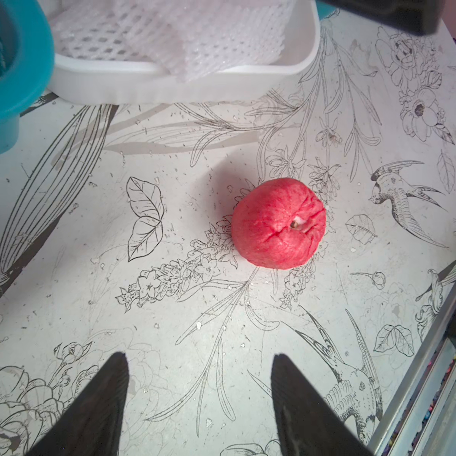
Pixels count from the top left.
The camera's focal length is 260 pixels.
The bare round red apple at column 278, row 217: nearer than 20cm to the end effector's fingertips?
yes
